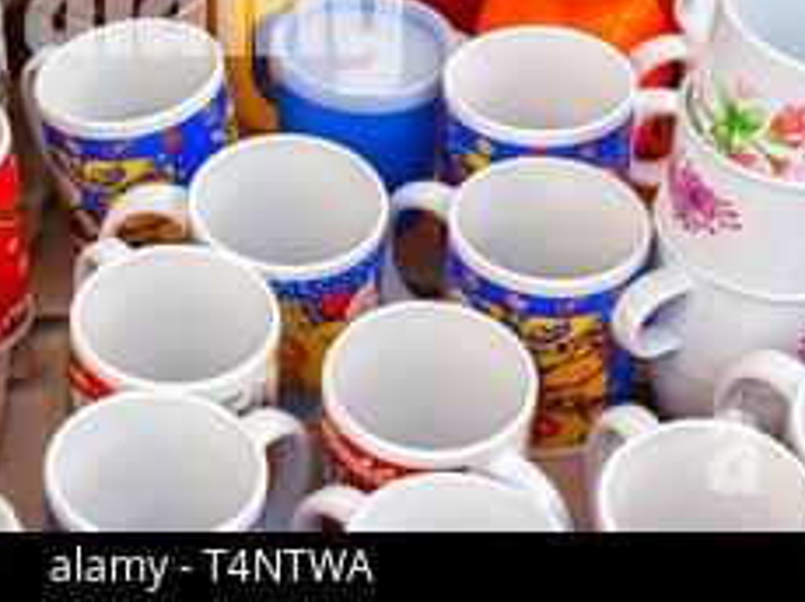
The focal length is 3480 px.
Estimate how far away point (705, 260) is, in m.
1.40
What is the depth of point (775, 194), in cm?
137.1
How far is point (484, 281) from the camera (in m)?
1.39
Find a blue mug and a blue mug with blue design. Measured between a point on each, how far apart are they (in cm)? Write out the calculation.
Blue mug: pixel (547, 106), depth ≈ 151.0 cm
Blue mug with blue design: pixel (547, 278), depth ≈ 142.6 cm
Gap in the image plane ≈ 6.9 cm
Depth gap = 151.0 - 142.6 = 8.4 cm
Straight-line distance = sqrt(gap in the image plane^2 + depth gap^2) = sqrt(6.9^2 + 8.4^2) = 10.9 cm
